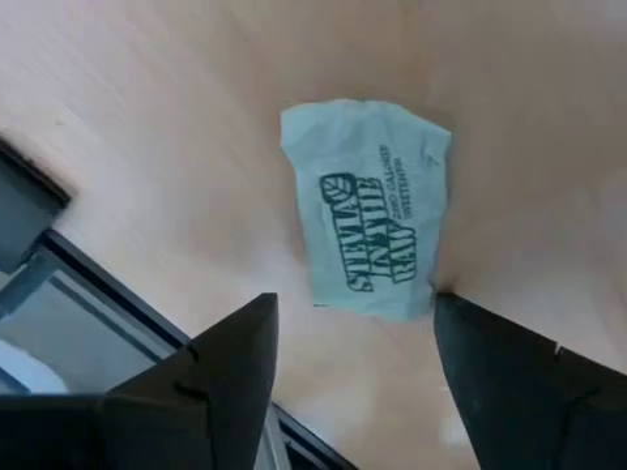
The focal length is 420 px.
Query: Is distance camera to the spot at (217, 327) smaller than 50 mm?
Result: No.
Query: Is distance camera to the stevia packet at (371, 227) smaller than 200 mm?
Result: Yes.
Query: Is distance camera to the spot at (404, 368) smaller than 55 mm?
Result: No.
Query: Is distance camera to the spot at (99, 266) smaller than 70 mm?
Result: No.
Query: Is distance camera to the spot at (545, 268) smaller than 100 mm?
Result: Yes.
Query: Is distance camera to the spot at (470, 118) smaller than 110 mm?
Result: Yes.
